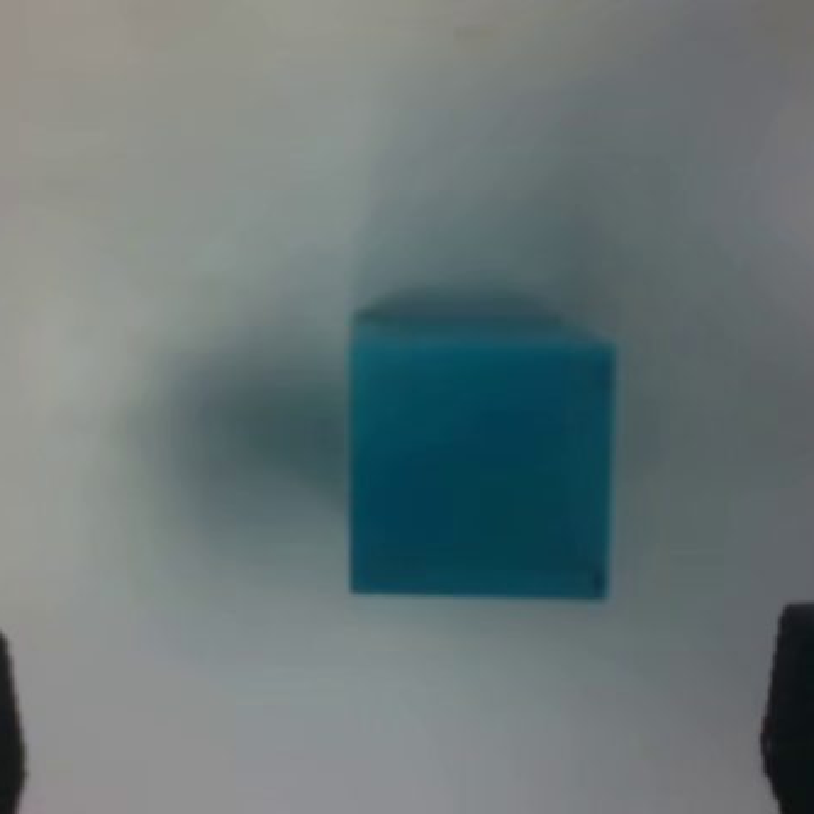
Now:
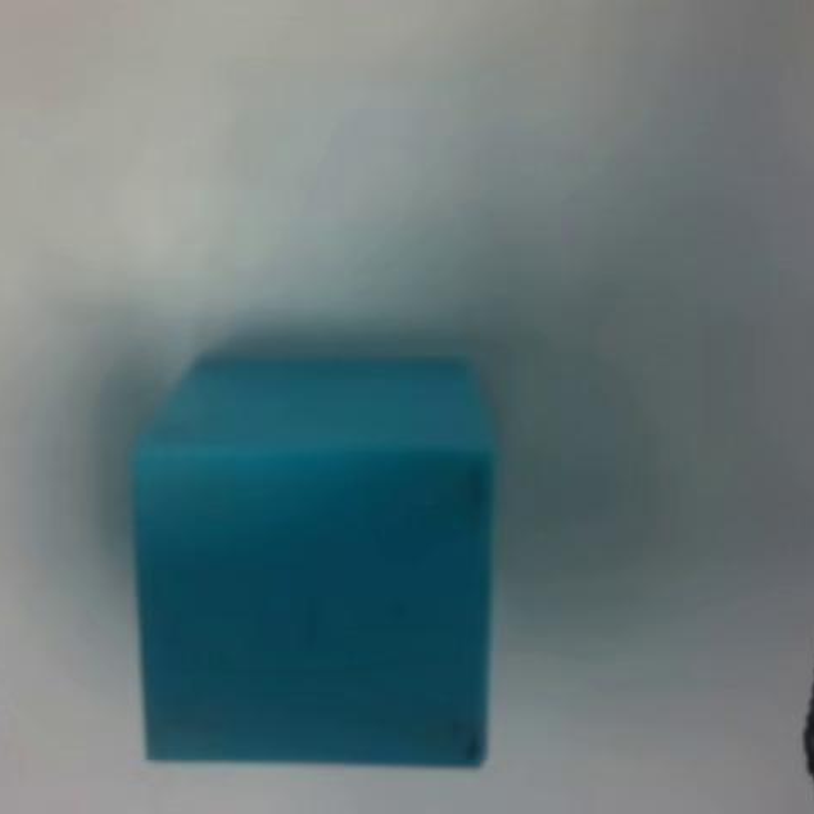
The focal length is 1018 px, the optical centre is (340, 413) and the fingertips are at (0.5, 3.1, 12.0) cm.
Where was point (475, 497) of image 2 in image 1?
[602, 382]
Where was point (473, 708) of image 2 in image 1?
[599, 549]
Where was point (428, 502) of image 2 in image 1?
[568, 390]
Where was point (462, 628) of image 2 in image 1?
[591, 487]
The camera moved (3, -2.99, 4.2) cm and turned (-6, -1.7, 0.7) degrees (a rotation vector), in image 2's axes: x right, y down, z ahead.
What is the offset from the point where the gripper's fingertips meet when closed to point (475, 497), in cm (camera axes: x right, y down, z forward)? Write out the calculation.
Match in image 1: (602, 382)
Lens distortion: small
Without the rotation = (602, 382) rotated by (6, 1.7, -0.7) degrees = (636, 270)
Parallax in y = 270 − 497 = -227 px
Pixels from centre = 270 − 413 = -143 px
Depth = (focal length × move down − pixels from centre × move ahead) / parallax = (1018 × (-2.99) − (-143) × 4.2) / (-227) = (-3043.82 − (-600.6)) / (-227) = -2443.22 / (-227) = 10.8 cm
Right of the camera = (x − centre x) × depth / focal length = (475 − 340) × 10.8 / 1018 = 1.4 cm
Down from the camera = (y − centre y) × depth / focal length = (497 − 413) × 10.8 / 1018 = 0.9 cm
From the fingertips = (right, down, depth) − fingertips = (1.4, 0.9, 10.8) − (0.5, 3.1, 12.0) = (0.9, -2.2, -1.2) cm
Between the fingers? no
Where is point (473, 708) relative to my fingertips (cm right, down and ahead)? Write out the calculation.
Match in image 1: (599, 549)
Lens distortion: small
Without the rotation = (599, 549) rotated by (6, 1.7, -0.7) degrees = (630, 439)
Parallax in y = 439 − 708 = -269 px
Pixels from centre = 439 − 413 = 26 px
Depth = (focal length × move down − pixels from centre × move ahead) / parallax = (1018 × (-2.99) − 26 × 4.2) / (-269) = (-3043.82 − 109.2) / (-269) = -3153.02 / (-269) = 11.7 cm
Right of the camera = (x − centre x) × depth / focal length = (473 − 340) × 11.7 / 1018 = 1.5 cm
Down from the camera = (y − centre y) × depth / focal length = (708 − 413) × 11.7 / 1018 = 3.4 cm
From the fingertips = (right, down, depth) − fingertips = (1.5, 3.4, 11.7) − (0.5, 3.1, 12.0) = (1.0, 0.3, -0.3) cm
Between the fingers? yes
